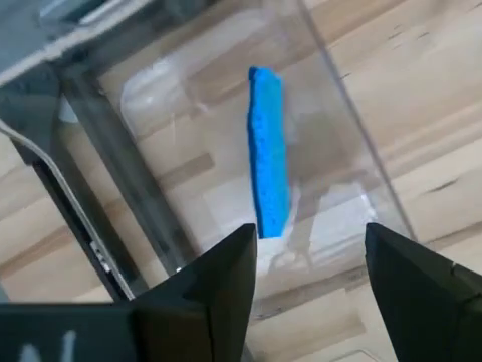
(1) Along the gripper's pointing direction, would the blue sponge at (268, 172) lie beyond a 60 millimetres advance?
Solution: yes
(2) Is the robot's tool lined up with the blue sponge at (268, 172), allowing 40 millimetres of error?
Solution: yes
